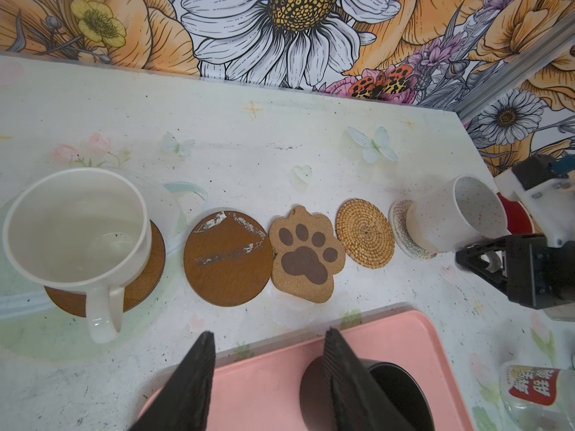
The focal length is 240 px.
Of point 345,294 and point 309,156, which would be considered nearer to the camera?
point 345,294

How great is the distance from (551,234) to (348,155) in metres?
0.274

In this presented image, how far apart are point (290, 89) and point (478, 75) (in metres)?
0.486

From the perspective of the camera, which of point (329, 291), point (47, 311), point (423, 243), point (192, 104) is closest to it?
point (47, 311)

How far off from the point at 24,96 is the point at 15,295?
0.233m

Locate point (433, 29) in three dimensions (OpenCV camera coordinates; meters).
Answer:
(0.269, -0.323, 0.460)

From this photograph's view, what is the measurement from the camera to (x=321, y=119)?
0.465 meters

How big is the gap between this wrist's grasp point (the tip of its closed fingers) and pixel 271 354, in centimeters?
19.7

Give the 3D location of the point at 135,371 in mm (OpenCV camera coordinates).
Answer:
(-147, 140, 228)

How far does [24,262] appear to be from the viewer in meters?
0.143

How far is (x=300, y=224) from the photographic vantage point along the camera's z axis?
352mm

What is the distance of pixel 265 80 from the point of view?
1.513 feet

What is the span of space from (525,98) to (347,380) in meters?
0.819

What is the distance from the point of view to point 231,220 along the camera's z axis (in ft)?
1.011

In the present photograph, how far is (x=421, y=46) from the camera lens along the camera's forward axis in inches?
19.16

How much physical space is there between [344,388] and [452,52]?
0.667 metres

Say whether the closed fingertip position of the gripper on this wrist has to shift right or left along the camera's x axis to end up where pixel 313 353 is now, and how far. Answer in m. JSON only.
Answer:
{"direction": "right", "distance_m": 0.037}

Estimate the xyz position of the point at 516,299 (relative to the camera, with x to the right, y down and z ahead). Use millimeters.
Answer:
(235, 81, 270)

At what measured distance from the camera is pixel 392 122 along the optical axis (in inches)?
21.57

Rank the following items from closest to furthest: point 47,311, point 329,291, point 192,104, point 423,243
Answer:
point 47,311
point 329,291
point 192,104
point 423,243

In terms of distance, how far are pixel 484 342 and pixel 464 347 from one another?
4.6 centimetres

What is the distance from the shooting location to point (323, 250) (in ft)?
1.150

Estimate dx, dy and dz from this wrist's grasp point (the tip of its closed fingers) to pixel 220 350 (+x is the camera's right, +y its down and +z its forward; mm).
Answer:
(-66, 88, 166)

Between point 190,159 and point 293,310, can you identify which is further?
point 190,159

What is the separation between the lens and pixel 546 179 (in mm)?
270

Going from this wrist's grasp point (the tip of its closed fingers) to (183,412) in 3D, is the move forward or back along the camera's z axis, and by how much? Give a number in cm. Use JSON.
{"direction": "back", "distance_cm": 3.2}

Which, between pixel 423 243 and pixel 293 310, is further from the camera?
pixel 423 243
